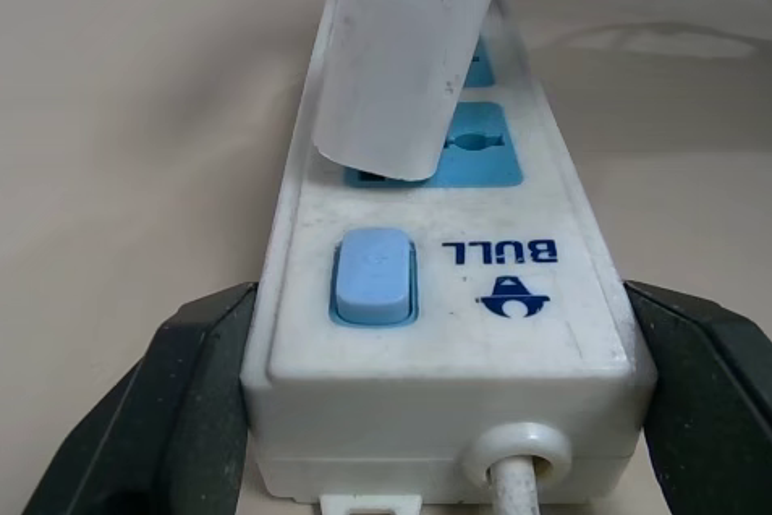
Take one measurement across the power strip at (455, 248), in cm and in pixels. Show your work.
True size: about 6.0 cm
Endpoints: (256, 307), (590, 210)
Apparent size = sqrt((590 - 256)^2 + (307 - 210)^2) = 348 px
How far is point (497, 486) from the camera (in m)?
0.091
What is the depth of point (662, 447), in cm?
8.6
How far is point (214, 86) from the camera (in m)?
0.219
